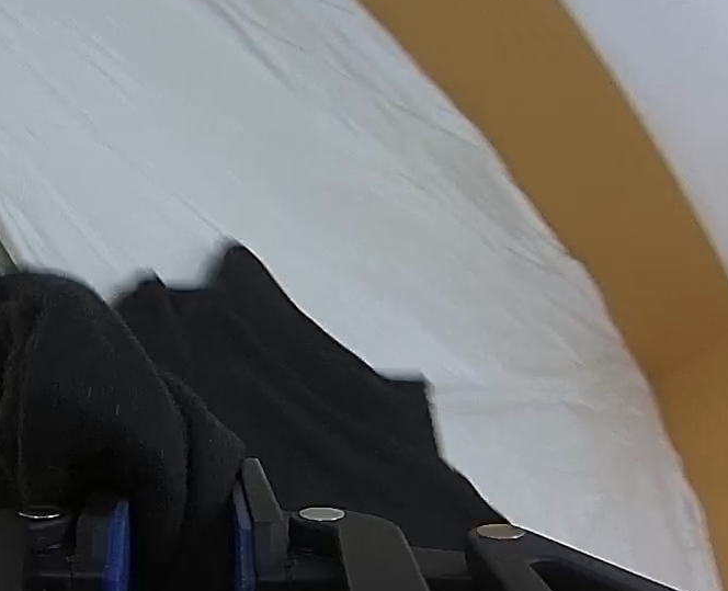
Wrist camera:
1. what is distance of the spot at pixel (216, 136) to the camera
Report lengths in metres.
0.519 metres
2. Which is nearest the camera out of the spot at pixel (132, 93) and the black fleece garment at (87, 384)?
the black fleece garment at (87, 384)
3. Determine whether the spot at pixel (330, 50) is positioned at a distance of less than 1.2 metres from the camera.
yes
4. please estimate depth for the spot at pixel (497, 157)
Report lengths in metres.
1.121 metres
